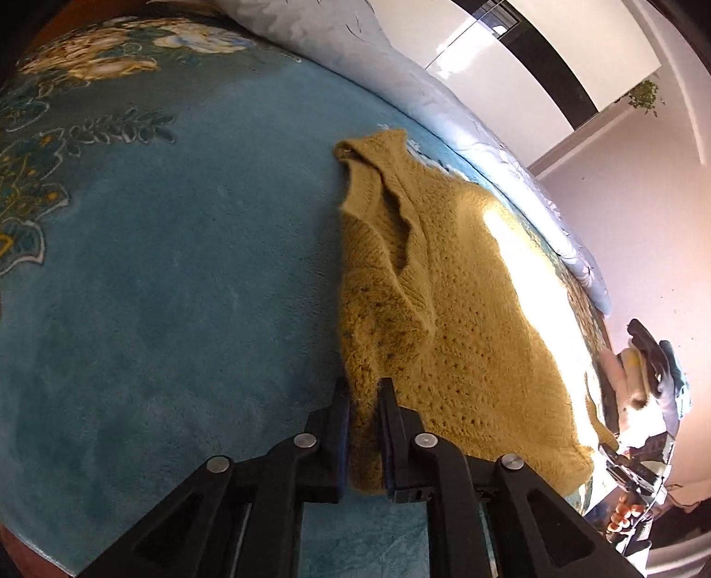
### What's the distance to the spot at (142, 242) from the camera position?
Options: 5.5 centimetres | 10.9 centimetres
10.9 centimetres

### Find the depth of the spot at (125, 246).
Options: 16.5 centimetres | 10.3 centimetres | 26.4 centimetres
10.3 centimetres

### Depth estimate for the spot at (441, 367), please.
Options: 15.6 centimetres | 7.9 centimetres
15.6 centimetres

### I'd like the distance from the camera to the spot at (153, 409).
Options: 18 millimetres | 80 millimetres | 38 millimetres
80 millimetres

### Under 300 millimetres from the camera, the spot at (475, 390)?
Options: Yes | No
Yes

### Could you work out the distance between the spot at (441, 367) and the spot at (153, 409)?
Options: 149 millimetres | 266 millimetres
149 millimetres

